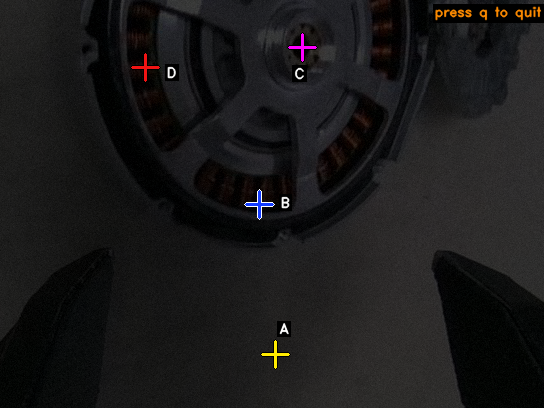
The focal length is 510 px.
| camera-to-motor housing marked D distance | 89 millimeters. |
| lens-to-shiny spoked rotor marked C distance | 103 millimeters. |
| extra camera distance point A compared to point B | 43 millimeters. |
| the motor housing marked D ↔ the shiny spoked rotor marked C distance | 33 millimeters. |
